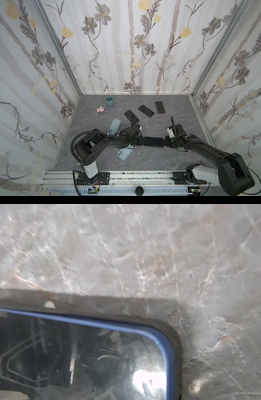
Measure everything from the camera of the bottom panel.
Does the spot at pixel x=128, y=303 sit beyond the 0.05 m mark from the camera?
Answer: Yes.
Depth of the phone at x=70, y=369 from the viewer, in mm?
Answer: 120 mm.
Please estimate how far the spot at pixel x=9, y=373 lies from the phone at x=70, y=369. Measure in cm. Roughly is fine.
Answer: 6 cm.
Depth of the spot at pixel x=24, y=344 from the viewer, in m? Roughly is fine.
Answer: 0.14 m.
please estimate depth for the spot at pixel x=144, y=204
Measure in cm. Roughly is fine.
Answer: 10 cm.
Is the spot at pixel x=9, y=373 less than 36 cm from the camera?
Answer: Yes.
